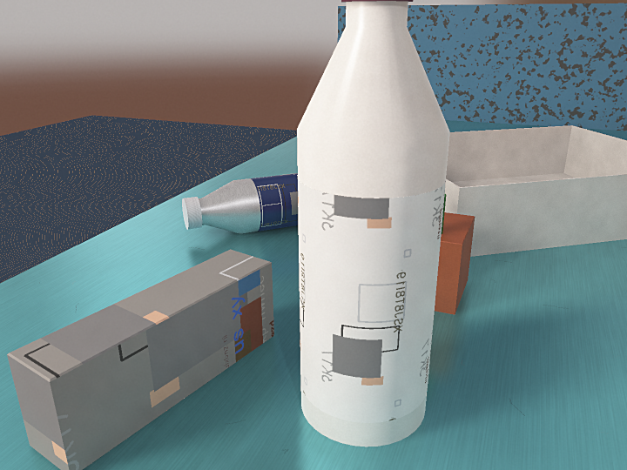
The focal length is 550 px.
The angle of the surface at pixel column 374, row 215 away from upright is 0 deg.
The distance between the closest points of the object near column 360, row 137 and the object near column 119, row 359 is 2 inches.
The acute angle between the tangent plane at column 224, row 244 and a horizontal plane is 0 deg.
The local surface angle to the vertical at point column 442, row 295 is 0 deg.
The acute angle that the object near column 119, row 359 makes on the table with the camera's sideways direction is 54 deg.
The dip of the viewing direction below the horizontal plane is 22 deg.
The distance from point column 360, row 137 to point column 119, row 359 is 6 inches.
